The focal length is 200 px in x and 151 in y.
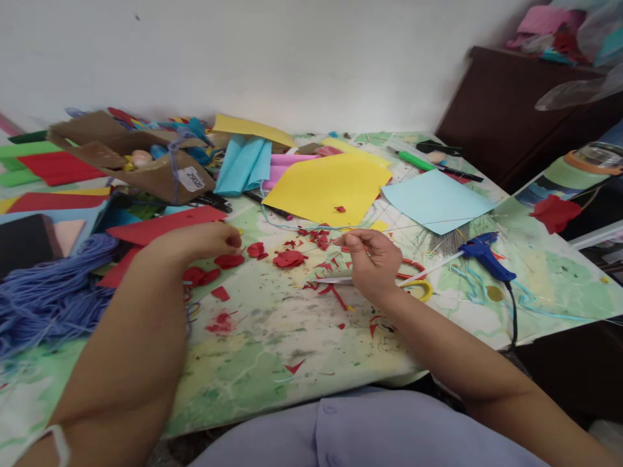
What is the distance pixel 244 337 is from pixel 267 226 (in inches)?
10.05

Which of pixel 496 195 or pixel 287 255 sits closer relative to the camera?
pixel 287 255

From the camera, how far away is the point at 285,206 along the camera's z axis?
45.4cm

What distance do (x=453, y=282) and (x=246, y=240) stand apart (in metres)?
0.40

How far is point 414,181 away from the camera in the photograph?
50.7cm

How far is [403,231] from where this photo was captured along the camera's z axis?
0.41 meters

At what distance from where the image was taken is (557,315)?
26.1cm

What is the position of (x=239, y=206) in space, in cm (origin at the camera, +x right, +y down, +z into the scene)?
(-15.5, -8.2, 49.7)

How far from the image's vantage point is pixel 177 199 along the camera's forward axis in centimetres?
46.9

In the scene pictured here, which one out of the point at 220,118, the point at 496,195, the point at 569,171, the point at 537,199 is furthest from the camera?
the point at 220,118

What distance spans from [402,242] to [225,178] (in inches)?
17.76

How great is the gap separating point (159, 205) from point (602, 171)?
31.21 inches

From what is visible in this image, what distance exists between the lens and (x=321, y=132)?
715mm

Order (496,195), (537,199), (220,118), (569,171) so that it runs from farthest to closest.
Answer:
1. (220,118)
2. (496,195)
3. (537,199)
4. (569,171)

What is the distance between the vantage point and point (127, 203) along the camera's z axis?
0.51m

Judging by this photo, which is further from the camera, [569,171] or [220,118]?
[220,118]

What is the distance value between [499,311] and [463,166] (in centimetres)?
54.1

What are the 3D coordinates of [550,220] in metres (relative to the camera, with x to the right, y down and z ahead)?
(0.172, -0.012, 0.117)

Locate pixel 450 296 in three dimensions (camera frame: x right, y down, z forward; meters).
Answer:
(0.233, 0.141, 0.304)

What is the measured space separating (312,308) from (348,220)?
0.24 meters

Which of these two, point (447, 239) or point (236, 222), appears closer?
point (447, 239)

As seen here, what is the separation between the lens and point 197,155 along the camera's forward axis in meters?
0.53

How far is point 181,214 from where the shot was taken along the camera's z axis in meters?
0.46
